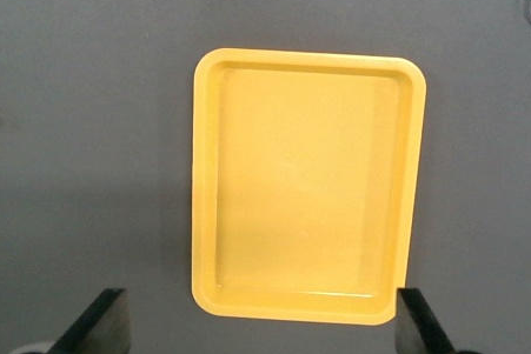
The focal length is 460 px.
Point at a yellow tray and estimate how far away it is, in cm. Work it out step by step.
Location: (304, 189)
Edges: (296, 320), (311, 53)
Apparent span = sqrt((311 - 296)^2 + (320 - 53)^2) = 267 px
True span: about 33.7 cm
Depth = focal length * true span / apparent span = 460 * 33.7 / 267 = 58.1 cm
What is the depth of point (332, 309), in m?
0.585
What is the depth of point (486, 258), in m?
0.581
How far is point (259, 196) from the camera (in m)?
0.575
